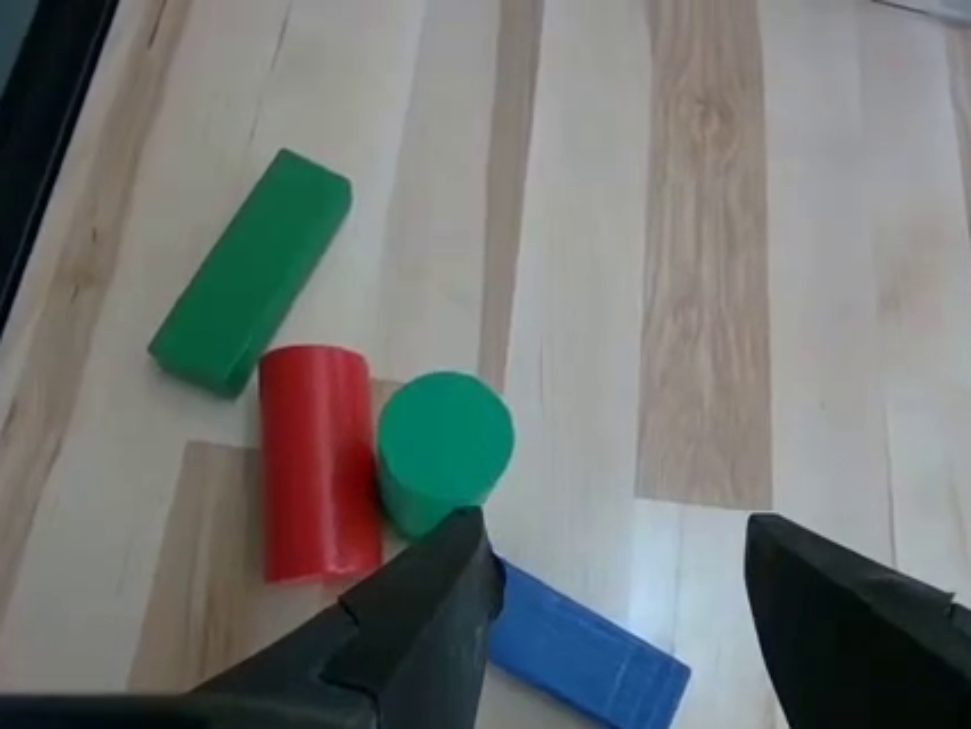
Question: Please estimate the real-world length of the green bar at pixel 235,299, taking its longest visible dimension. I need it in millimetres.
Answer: 76 mm.

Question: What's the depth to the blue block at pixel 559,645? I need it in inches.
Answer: 7.7 in.

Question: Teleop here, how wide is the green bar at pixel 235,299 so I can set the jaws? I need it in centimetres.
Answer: 2.6 cm.

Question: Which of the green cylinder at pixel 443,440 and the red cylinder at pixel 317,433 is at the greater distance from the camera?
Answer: The red cylinder.

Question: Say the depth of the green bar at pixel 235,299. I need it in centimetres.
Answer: 20.7 cm.

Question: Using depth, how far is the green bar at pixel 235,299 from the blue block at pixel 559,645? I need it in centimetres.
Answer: 13.0 cm.

